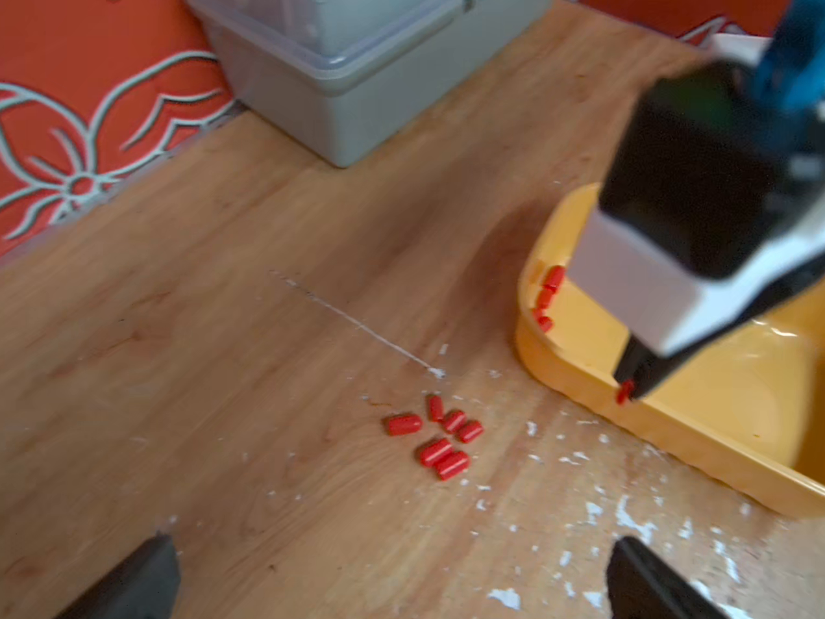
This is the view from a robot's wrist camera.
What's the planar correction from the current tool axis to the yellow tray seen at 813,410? 30.8 centimetres to the right, then 11.4 centimetres down
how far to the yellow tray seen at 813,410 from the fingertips About 37.7 centimetres
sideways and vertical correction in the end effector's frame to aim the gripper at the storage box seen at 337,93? 3.9 centimetres to the left, then 7.4 centimetres up
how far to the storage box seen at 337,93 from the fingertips About 35.1 centimetres
